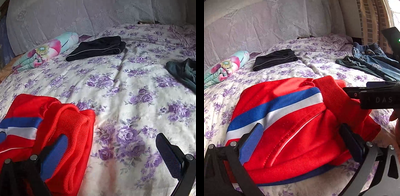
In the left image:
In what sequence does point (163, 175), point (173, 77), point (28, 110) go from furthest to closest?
point (173, 77) > point (28, 110) > point (163, 175)

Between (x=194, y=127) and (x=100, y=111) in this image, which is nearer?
(x=194, y=127)

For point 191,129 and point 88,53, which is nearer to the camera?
point 191,129

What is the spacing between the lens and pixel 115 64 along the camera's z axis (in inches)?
12.99

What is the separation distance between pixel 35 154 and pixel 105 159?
0.260 ft

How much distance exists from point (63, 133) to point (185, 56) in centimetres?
49.9

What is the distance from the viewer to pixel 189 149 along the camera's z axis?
0.278 ft

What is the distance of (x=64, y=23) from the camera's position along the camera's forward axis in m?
0.74

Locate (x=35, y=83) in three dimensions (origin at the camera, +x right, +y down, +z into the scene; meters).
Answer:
(-0.245, -0.058, 0.372)

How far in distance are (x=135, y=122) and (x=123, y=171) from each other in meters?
0.07

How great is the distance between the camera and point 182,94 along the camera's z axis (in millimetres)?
157

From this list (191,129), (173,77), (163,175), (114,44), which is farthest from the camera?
(114,44)

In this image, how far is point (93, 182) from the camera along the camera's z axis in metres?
0.09

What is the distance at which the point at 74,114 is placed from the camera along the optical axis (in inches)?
5.00

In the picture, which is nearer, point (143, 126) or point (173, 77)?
point (143, 126)

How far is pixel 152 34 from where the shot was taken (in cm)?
50.0

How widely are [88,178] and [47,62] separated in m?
0.58

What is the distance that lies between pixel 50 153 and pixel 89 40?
31.63 inches

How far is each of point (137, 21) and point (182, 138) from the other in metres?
0.75

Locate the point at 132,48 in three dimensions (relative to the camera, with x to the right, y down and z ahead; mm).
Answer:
(155, -239, 462)

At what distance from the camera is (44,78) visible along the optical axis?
0.38 metres

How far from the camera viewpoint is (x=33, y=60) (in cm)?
54.4

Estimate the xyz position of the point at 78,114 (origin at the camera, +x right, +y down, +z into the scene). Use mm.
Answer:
(-23, 19, 127)
